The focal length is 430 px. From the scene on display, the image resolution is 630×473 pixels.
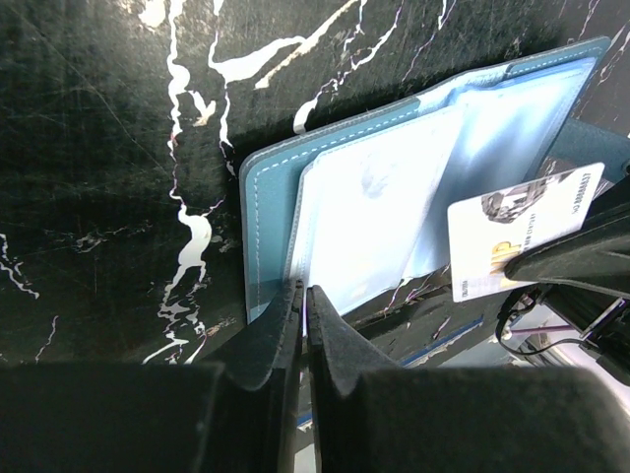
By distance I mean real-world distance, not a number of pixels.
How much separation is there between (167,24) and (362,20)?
4.7 centimetres

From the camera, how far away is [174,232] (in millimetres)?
108

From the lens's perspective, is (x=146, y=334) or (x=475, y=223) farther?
(x=475, y=223)

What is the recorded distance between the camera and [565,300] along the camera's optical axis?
47.8 centimetres

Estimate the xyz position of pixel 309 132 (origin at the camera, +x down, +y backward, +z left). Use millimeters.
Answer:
(-27, -110, 1)

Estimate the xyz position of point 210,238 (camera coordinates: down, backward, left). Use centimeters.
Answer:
(0.1, -11.7, 2.9)

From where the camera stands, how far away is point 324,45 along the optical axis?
0.323 ft

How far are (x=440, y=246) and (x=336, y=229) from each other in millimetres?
75

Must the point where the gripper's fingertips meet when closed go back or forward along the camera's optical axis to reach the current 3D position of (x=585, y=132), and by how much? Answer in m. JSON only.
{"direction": "forward", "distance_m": 0.045}

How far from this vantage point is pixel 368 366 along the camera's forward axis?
3.07 inches

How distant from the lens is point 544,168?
0.24 meters

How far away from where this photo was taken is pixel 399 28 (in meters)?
0.11

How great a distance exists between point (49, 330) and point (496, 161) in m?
0.16

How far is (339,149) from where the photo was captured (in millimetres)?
116

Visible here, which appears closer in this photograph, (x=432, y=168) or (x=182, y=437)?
(x=182, y=437)

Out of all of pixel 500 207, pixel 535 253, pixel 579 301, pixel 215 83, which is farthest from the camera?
pixel 579 301

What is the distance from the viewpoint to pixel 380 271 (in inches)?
7.07

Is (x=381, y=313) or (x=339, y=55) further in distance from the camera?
(x=381, y=313)

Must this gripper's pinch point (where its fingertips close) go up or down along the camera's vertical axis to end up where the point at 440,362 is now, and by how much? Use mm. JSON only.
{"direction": "down", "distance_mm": 109}

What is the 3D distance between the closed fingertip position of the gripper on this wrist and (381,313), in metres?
0.11

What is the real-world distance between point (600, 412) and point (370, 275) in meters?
0.14

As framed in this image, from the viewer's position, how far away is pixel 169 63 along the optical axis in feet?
0.26

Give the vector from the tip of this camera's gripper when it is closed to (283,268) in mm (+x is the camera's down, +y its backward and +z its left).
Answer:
(-9, 11, 6)

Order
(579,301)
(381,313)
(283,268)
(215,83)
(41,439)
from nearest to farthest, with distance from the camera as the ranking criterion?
1. (41,439)
2. (215,83)
3. (283,268)
4. (381,313)
5. (579,301)

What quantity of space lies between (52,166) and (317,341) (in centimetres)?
6.3

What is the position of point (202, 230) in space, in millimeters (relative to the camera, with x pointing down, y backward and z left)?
(-2, -113, 30)

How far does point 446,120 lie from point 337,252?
0.183 feet
